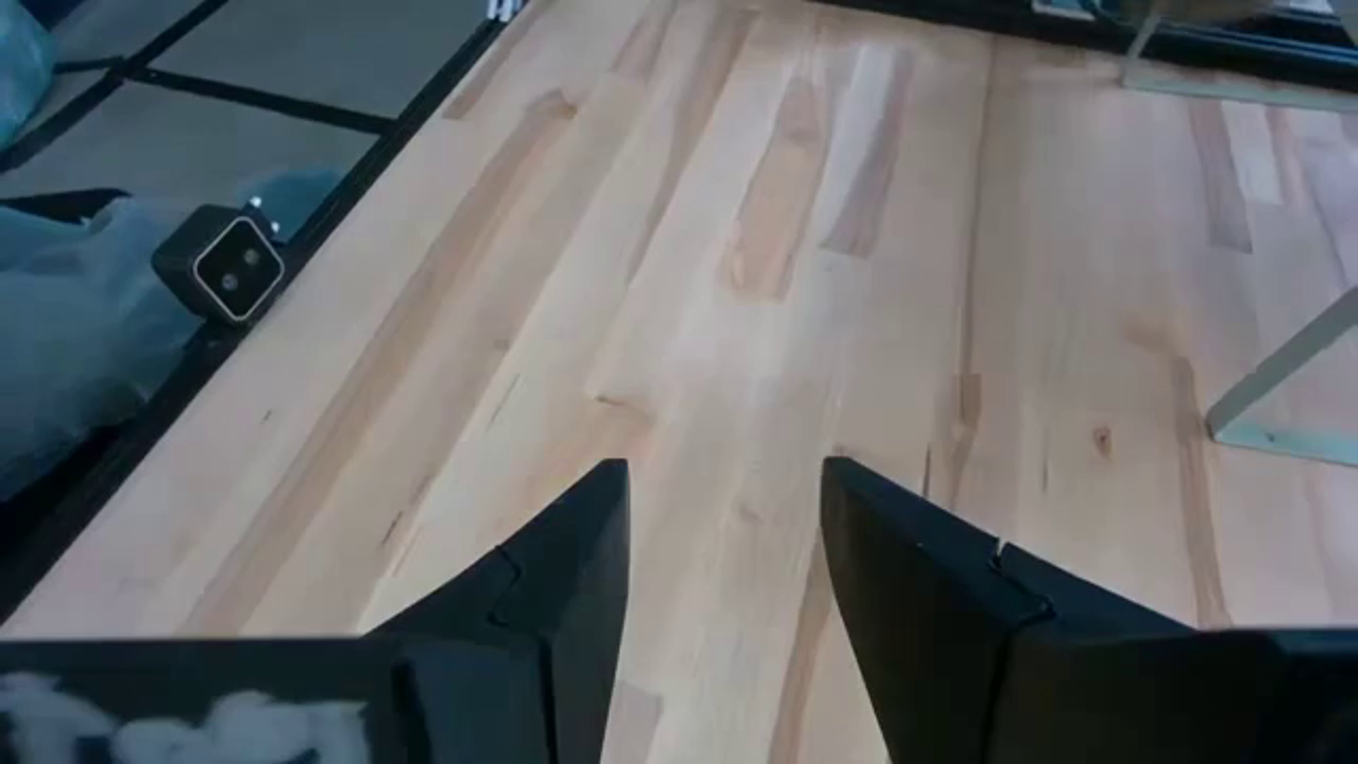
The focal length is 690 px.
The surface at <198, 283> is 0.043 m above the table.
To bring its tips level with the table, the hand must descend 0.197 m.
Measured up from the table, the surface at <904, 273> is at 0.000 m.
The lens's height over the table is 0.298 m.
